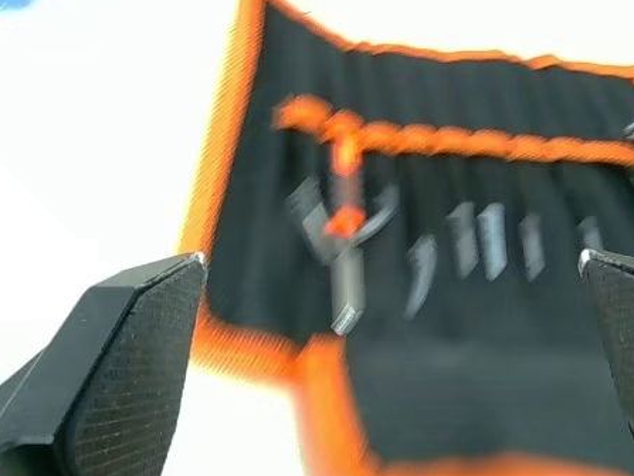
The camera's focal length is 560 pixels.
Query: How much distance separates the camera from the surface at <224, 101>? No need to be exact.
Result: 21 cm
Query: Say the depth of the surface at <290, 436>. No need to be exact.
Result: 14 cm
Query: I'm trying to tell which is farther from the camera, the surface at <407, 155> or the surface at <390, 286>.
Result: the surface at <407, 155>
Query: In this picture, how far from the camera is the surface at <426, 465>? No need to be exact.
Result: 14 cm
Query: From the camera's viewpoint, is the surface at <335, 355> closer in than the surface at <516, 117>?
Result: yep
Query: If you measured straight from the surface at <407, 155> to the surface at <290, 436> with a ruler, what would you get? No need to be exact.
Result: 11 cm
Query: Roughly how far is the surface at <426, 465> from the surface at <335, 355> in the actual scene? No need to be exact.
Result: 4 cm
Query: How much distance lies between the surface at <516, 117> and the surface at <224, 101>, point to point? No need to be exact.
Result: 12 cm
